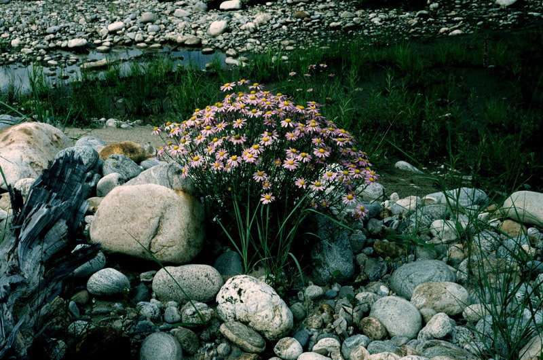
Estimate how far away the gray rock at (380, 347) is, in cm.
275.6
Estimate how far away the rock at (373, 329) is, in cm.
292.0
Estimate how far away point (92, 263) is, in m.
3.156
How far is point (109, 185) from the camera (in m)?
4.094
